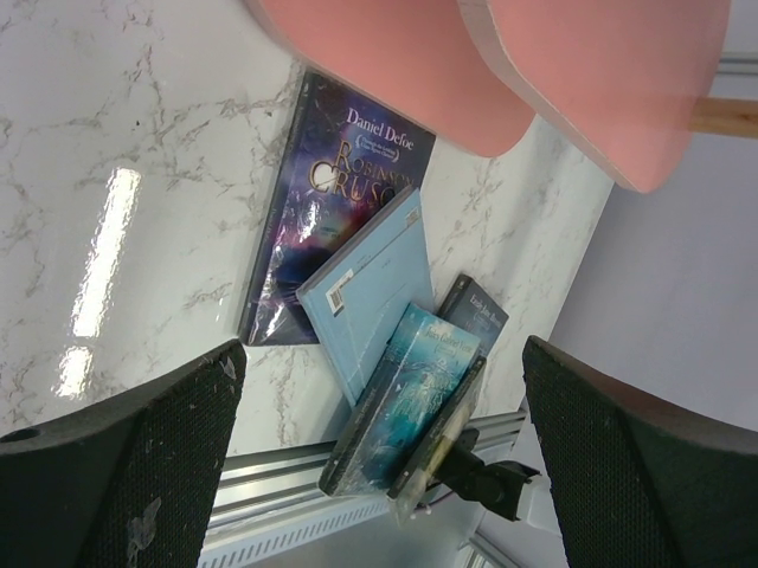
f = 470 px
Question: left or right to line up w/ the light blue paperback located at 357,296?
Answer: left

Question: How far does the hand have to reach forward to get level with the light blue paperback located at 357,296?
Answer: roughly 6.8 inches

